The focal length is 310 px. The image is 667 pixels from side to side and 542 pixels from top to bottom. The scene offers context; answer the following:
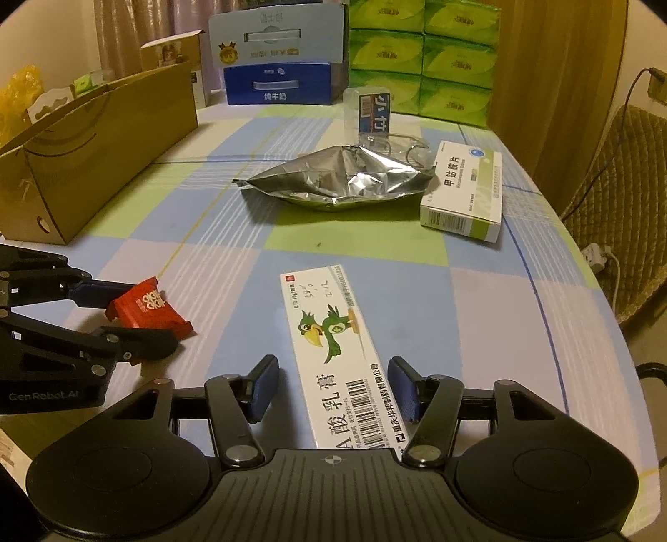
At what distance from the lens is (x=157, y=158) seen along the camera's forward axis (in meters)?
0.389

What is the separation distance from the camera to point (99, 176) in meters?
0.280

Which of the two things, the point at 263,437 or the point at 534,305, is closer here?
the point at 263,437

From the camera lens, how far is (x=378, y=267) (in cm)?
23.0

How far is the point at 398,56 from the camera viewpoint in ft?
1.392

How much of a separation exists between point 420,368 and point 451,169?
0.202m

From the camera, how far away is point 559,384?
0.157 metres

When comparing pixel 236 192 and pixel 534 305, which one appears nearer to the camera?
pixel 534 305

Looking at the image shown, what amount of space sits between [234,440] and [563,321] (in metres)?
0.241

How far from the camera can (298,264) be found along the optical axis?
232mm

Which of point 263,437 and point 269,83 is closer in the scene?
point 263,437

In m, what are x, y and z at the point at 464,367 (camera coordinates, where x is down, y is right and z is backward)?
(0.048, 0.080, -0.171)

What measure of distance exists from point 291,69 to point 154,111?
282 millimetres

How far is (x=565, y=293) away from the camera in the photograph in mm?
212

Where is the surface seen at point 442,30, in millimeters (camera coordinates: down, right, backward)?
(-436, 187, -368)

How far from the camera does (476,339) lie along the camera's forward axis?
0.185 metres

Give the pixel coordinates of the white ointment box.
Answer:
(338, 354)

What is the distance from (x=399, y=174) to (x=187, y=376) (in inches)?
8.95
